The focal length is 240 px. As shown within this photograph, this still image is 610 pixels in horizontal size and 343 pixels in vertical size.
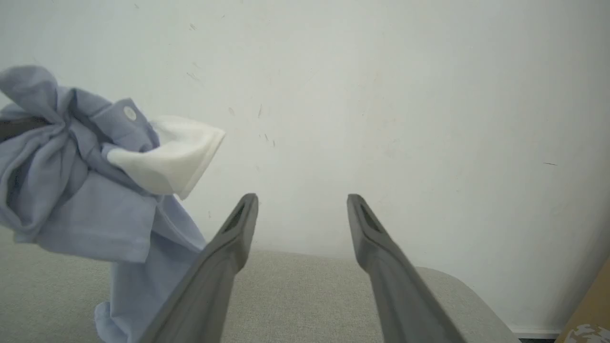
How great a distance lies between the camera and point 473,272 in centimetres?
58.6

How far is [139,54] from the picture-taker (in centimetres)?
47.6

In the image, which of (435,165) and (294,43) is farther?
(435,165)

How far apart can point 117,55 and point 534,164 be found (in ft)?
3.024

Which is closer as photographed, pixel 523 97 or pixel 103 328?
pixel 103 328

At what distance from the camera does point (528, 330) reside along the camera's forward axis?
0.624 metres

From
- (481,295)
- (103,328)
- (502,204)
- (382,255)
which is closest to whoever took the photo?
(382,255)

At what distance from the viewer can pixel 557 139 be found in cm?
46.9

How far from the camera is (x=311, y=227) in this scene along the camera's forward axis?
574 millimetres

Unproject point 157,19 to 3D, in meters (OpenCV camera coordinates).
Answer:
(-0.292, -0.303, 0.456)

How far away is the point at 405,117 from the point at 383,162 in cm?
10.2

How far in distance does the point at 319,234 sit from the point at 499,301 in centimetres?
52.7

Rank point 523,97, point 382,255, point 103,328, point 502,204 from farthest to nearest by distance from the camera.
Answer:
point 502,204 → point 523,97 → point 103,328 → point 382,255

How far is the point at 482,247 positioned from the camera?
1.849 feet

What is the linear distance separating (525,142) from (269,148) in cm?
54.7

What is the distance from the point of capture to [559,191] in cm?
50.6

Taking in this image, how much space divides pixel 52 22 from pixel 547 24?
0.998 meters

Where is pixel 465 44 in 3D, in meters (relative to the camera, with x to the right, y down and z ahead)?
(0.307, -0.240, 0.430)

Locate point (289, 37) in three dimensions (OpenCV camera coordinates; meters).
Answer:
(-0.025, -0.259, 0.451)

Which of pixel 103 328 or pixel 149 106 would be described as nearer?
pixel 103 328

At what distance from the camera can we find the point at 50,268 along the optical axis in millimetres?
322

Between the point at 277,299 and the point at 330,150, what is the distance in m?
0.307
